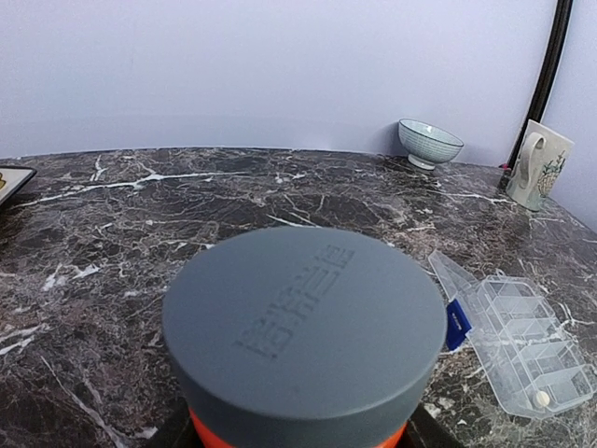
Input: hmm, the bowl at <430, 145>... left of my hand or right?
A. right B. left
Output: A
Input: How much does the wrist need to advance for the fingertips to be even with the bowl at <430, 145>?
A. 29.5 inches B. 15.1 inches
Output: B
